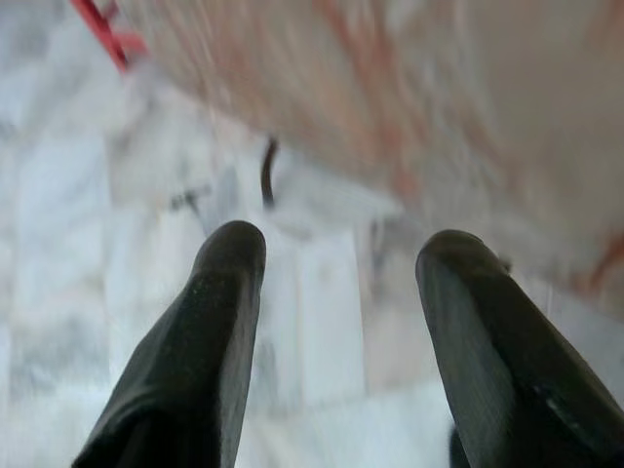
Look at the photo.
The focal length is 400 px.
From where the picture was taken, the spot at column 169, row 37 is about 57 cm away.
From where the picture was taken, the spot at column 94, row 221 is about 97 cm away.
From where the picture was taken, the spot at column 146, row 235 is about 92 cm away.
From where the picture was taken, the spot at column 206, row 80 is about 62 cm away.
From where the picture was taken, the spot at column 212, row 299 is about 7 cm away.
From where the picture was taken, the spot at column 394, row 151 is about 43 cm away.
